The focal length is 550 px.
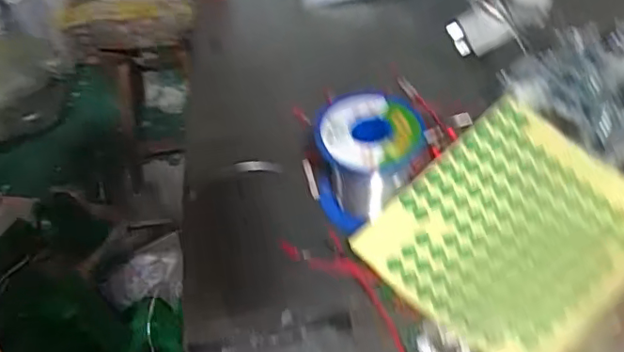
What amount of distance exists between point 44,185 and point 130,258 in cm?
85.9

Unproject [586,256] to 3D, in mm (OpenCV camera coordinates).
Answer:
(160, 47, 316)

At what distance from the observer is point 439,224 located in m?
0.341

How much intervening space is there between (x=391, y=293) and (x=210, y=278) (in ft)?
0.370

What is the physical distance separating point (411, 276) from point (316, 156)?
108 millimetres

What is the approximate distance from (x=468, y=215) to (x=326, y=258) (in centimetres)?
9.3

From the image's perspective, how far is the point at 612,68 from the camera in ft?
1.343

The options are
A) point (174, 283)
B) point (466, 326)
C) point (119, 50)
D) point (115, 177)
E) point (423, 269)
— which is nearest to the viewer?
point (466, 326)

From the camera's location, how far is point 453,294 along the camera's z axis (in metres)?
0.314

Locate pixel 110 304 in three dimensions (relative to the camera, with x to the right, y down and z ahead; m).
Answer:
(-0.345, 0.220, 0.958)

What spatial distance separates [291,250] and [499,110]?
0.168 metres

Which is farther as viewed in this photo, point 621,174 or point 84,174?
point 84,174

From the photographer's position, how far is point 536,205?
0.345 metres

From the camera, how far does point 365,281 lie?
32.9cm

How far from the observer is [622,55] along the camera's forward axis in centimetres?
41.5

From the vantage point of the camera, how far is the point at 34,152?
167.9 cm

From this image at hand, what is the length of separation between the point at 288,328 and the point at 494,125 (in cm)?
18.8

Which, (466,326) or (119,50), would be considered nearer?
(466,326)

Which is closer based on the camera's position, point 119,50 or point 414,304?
point 414,304

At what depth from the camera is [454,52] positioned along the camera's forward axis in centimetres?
48.8

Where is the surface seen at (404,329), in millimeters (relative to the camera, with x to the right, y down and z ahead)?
(52, 86, 307)

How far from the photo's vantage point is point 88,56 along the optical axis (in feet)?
3.857

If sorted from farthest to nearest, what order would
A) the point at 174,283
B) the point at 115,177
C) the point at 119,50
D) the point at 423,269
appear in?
the point at 115,177
the point at 119,50
the point at 174,283
the point at 423,269
